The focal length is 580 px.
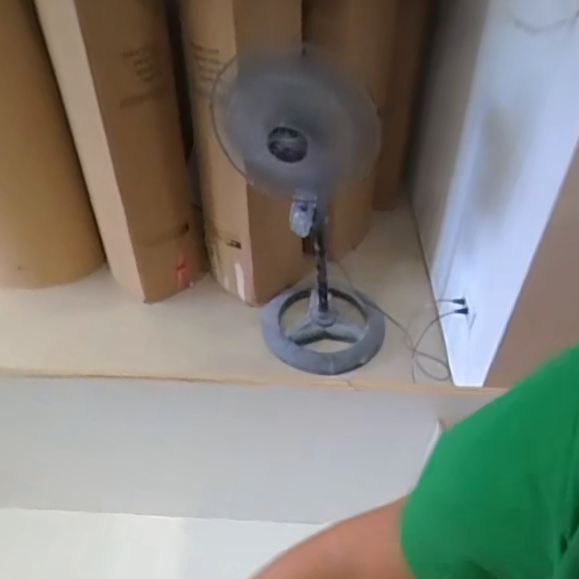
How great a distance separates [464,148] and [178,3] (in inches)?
29.92

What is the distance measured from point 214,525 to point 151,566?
0.191 metres

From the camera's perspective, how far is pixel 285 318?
1.984 m

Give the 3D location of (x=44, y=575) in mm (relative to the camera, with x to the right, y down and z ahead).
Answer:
(-596, 696, 1419)

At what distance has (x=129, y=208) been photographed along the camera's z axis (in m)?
1.831

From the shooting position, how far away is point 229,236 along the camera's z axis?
1940 millimetres

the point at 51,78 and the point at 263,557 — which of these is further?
the point at 51,78

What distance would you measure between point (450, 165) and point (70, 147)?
159.3 cm

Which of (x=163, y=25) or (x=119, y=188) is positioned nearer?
(x=163, y=25)

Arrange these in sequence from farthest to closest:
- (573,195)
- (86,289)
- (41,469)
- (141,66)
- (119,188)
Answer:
(86,289) > (119,188) > (141,66) > (41,469) > (573,195)

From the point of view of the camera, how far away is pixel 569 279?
1301 mm

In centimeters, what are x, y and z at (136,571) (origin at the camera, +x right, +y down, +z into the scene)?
(-38.2, 70.5, 145.6)

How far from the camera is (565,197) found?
113.5 centimetres

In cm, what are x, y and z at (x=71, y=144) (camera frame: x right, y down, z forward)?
(-66.6, -44.4, 178.0)

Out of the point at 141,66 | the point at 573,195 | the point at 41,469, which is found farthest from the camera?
the point at 141,66

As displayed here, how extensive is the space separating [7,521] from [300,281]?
4.074 feet

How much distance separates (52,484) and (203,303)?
932 millimetres

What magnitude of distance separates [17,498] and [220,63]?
1.187 meters

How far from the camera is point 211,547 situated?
147.1 centimetres

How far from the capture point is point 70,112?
171.5cm

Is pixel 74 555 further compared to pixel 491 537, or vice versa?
pixel 74 555

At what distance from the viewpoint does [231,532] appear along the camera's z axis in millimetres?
1464

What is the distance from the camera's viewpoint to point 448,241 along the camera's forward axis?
1.630 m
